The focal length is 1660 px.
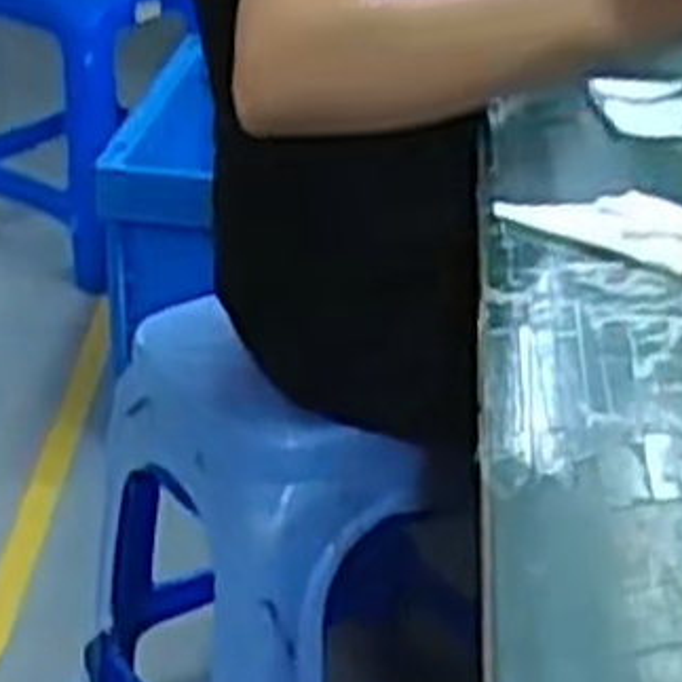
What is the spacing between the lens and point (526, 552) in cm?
76.2

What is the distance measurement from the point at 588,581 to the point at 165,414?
2.606ft

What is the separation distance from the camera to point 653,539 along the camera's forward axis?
30.45 inches

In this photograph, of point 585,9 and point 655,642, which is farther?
point 585,9

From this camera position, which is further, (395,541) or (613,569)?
(395,541)

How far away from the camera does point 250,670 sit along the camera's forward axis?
142.5 cm

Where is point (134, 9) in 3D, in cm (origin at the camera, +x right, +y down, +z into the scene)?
(-30.2, -48.3, 248.5)

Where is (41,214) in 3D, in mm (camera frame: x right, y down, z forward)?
(-466, -195, 2617)

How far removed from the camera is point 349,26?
884mm

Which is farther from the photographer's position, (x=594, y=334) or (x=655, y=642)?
(x=594, y=334)

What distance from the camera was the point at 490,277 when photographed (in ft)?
3.377

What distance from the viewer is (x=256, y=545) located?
1.357 m

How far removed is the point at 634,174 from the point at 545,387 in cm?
36.8

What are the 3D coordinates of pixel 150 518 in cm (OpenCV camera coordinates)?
(-17.4, 16.3, 151.9)

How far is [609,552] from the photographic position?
76.2 cm

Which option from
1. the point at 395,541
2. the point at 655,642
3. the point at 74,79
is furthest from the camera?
the point at 74,79

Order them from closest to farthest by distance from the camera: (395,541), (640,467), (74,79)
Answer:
1. (640,467)
2. (395,541)
3. (74,79)

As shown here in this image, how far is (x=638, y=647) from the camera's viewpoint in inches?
27.38

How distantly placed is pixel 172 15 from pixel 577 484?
1745 mm

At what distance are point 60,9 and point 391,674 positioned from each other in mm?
1117

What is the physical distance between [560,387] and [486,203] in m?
0.200

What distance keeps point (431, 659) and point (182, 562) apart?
0.314 metres

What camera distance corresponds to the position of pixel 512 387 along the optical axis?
90.1 centimetres
